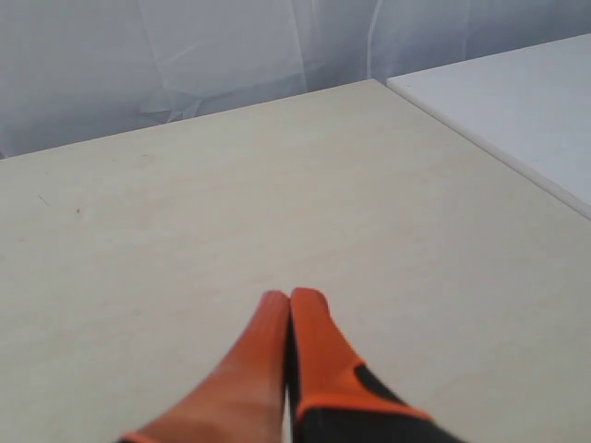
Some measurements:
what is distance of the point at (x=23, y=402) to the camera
315 mm
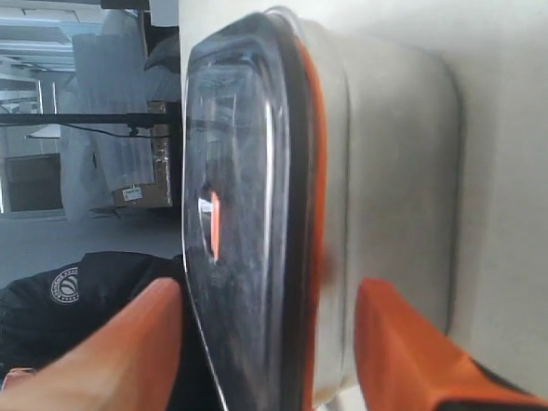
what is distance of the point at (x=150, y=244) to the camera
1730 mm
